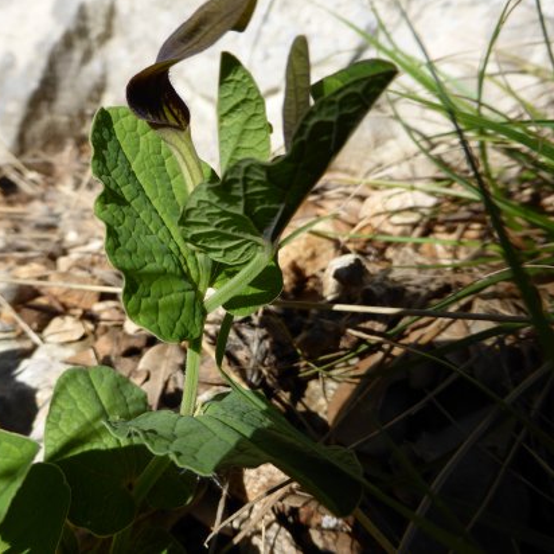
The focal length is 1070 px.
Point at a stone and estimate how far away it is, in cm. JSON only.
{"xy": [396, 210], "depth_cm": 30.6}
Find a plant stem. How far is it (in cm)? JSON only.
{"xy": [191, 377], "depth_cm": 18.9}
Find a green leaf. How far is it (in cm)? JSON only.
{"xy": [249, 445], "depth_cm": 17.0}
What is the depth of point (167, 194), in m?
0.194
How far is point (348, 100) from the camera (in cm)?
15.0
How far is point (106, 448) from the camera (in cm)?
19.6
